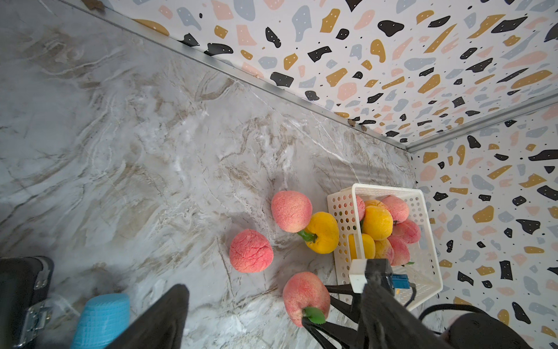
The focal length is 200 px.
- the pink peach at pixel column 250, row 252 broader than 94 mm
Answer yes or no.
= no
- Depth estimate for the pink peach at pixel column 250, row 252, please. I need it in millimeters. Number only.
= 275
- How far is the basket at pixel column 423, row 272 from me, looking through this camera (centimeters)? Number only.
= 55.3
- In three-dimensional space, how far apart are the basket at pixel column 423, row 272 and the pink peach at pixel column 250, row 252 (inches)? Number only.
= 21.7
